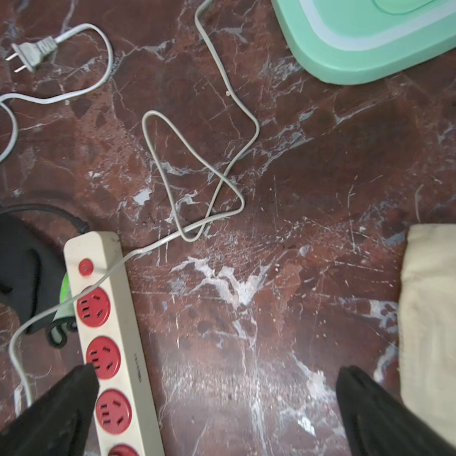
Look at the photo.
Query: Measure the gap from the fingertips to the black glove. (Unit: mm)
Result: ~306 millimetres.
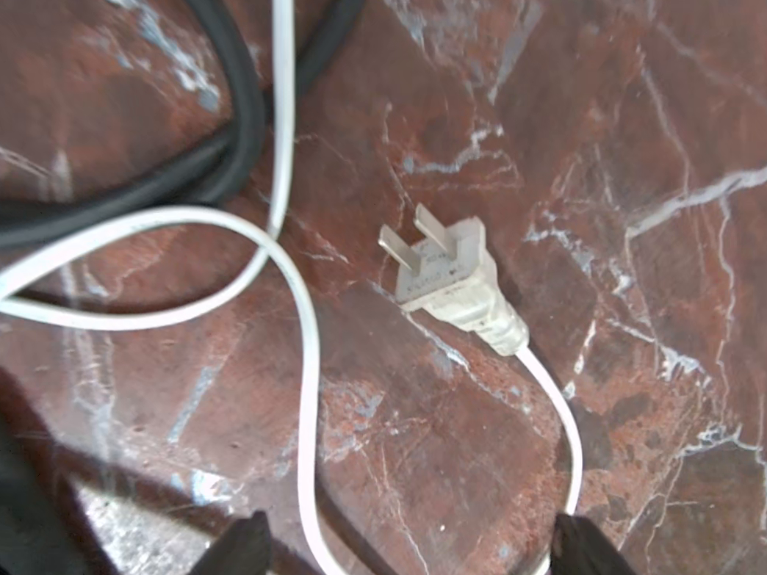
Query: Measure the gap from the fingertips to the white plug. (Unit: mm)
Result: ~61 millimetres.
